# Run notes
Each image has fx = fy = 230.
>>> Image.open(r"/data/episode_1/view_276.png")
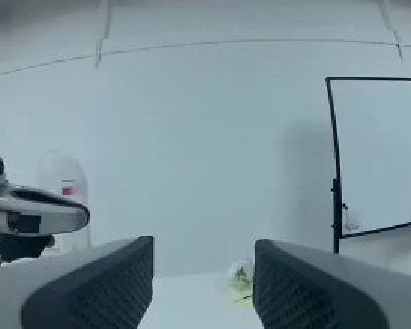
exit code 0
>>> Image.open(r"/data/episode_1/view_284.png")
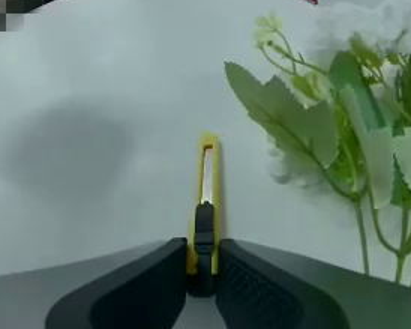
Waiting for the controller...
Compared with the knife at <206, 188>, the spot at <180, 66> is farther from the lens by 0.07 metres.
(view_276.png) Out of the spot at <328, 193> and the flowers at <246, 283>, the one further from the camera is the spot at <328, 193>.
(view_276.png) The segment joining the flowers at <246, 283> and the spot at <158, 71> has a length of 1.41 metres.
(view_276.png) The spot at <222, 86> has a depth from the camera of 1.47 metres.
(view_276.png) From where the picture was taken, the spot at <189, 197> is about 1.48 metres away.
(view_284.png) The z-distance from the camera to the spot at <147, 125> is 0.18 metres.
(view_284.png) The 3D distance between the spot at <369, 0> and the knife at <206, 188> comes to 0.96 metres.
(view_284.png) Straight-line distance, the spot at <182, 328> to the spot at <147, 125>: 0.14 metres.
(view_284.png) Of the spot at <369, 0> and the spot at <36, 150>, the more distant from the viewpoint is the spot at <369, 0>.
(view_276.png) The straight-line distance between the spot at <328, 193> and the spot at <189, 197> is 0.91 metres.
